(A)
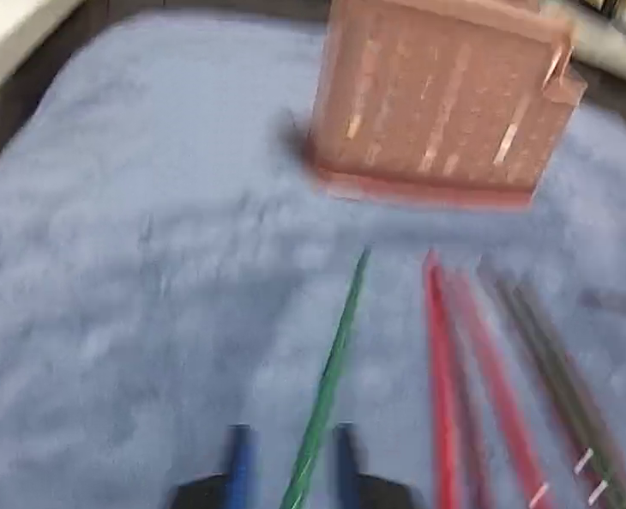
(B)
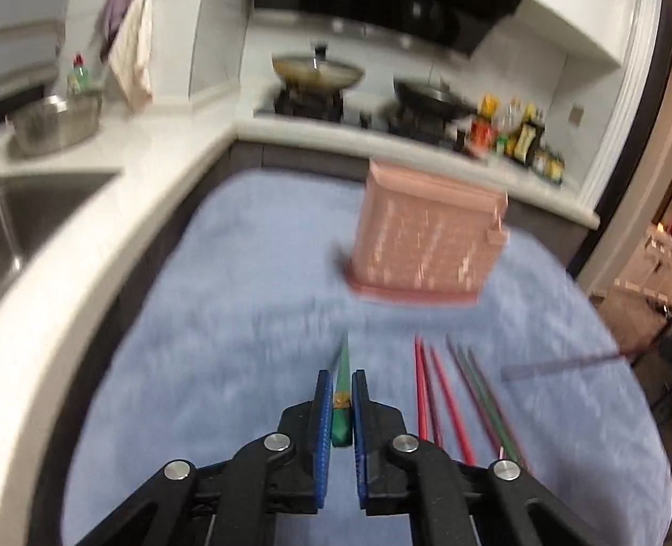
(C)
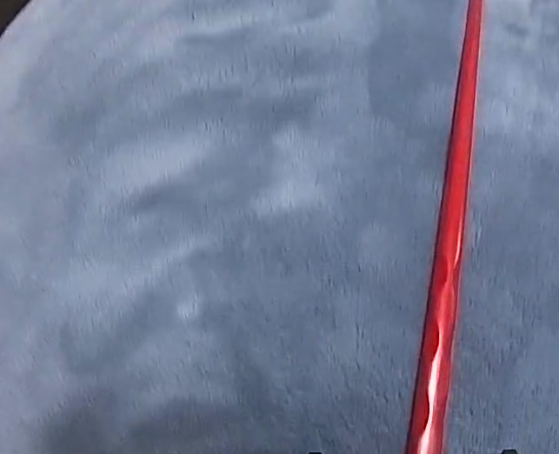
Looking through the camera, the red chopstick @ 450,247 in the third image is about 13.8cm away.
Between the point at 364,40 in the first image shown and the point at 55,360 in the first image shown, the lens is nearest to the point at 55,360 in the first image shown.
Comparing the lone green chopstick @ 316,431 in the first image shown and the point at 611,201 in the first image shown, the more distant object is the point at 611,201 in the first image shown.
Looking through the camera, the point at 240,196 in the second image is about 54.6cm away.
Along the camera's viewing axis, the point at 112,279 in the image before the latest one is 29.2cm out.
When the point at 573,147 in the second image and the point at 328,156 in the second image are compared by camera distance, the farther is the point at 573,147 in the second image.
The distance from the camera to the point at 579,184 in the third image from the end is 44.5cm.
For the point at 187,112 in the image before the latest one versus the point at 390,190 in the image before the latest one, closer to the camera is the point at 390,190 in the image before the latest one.
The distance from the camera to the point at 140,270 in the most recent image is 14.1cm.
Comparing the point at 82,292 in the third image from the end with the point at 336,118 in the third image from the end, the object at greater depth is the point at 336,118 in the third image from the end.
